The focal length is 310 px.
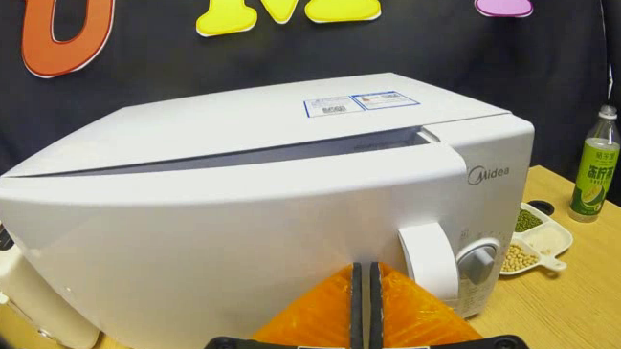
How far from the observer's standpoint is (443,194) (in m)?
0.134

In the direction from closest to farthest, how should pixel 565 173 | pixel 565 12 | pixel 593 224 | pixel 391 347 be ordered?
1. pixel 391 347
2. pixel 593 224
3. pixel 565 12
4. pixel 565 173

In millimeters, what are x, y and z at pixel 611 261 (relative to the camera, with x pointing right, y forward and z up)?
(400, 253, -164)

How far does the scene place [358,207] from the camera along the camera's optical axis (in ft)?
0.431

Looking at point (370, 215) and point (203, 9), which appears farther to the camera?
point (203, 9)

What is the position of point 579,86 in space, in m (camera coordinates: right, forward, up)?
(0.646, 0.500, 0.227)

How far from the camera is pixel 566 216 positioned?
37.3 centimetres

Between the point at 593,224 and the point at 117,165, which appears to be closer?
the point at 117,165

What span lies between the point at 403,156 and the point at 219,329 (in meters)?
0.167

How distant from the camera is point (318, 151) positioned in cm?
15.4

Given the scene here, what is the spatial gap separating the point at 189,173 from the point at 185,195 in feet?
0.051

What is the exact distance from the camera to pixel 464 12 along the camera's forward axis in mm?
504

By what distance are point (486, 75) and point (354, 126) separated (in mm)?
566

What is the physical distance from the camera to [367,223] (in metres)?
0.136

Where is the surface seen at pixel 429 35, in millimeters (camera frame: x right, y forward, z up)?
(232, 525, 318)

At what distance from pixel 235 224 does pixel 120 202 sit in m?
0.057

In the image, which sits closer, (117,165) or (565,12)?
(117,165)

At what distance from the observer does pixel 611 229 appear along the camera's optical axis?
30.4cm

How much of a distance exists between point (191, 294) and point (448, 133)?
6.78 inches

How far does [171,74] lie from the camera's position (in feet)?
1.646

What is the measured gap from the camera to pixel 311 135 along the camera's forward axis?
0.161m

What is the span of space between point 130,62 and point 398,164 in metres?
0.563

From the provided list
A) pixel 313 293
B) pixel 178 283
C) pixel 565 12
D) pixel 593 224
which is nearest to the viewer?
pixel 313 293
